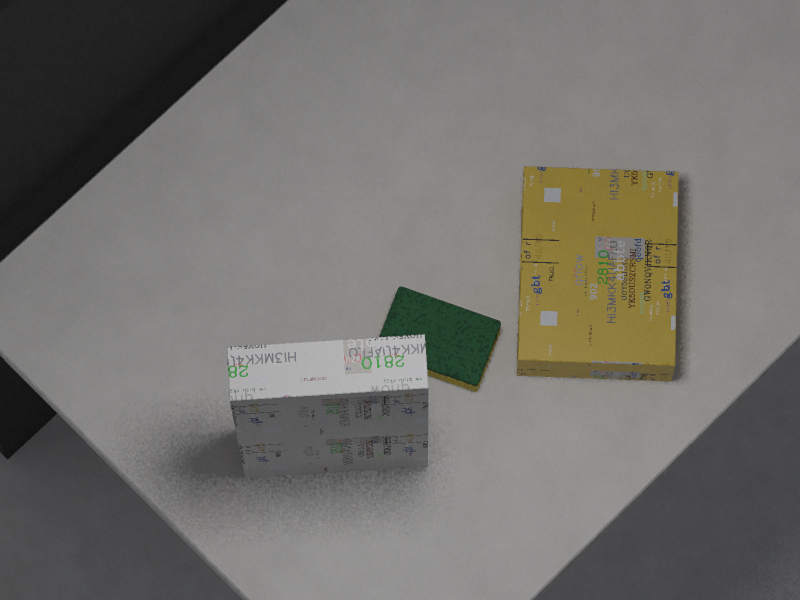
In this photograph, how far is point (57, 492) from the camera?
4.197 m

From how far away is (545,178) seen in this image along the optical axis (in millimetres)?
3514

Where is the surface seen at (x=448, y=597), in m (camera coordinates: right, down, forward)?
(0.050, 0.305, 3.443)

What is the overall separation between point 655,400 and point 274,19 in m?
0.588

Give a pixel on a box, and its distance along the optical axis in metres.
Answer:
[598,274], 3.482 metres

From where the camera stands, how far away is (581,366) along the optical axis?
3469mm

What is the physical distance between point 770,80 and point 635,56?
0.147 m

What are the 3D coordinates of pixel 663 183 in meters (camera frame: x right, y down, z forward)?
(0.276, -0.122, 3.512)

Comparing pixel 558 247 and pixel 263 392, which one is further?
pixel 558 247

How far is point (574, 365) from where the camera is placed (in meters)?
3.467

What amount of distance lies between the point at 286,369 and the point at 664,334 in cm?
46.1

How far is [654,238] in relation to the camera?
3.494 m

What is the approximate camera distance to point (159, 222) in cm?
356.5

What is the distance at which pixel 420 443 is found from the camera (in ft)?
11.137

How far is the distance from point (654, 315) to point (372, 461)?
0.328 m

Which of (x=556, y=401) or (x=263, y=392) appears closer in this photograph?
(x=263, y=392)

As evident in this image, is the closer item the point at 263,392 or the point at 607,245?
the point at 263,392

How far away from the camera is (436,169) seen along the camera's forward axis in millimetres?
3581
